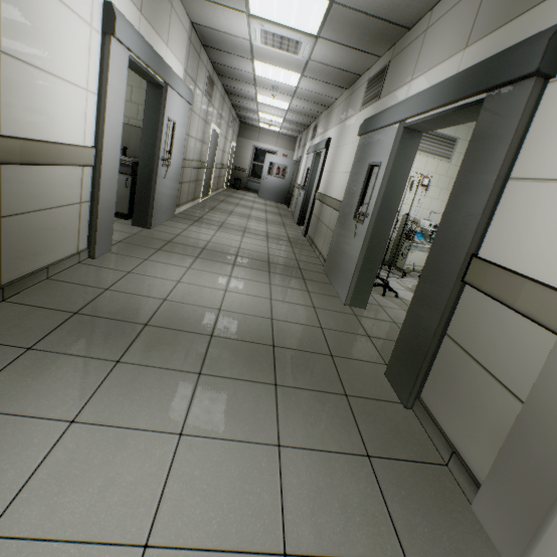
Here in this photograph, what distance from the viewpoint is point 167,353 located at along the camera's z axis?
226 cm

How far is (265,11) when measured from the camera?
13.7ft

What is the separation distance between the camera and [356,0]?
3378 mm

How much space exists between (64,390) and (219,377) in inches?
32.4

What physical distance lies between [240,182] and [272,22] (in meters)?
12.9

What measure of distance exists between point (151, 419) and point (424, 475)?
1471 mm

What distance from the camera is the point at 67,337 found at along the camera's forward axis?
2.20 metres

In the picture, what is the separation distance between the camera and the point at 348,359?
271 cm

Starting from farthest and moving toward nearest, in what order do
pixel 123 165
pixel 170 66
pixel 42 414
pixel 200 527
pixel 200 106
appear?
pixel 200 106 > pixel 123 165 > pixel 170 66 > pixel 42 414 > pixel 200 527

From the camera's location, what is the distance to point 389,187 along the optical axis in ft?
11.5

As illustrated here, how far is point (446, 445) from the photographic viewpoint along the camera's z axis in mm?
1836

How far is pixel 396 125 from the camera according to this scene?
132 inches

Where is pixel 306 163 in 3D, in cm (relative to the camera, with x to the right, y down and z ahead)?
(92, -373, 1025)

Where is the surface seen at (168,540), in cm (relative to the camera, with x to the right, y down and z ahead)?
(-39, 94, 121)

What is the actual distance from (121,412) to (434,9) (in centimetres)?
442

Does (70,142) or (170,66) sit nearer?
(70,142)

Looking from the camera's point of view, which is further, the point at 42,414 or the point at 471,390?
the point at 471,390

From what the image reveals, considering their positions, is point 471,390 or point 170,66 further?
point 170,66

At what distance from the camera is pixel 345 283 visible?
4.03m

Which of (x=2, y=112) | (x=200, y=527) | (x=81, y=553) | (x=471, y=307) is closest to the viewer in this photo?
(x=81, y=553)

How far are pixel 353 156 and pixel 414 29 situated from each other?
1.82 meters

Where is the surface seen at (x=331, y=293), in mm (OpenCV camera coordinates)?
(720, 188, 4274)

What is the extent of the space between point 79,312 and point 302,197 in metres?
7.88
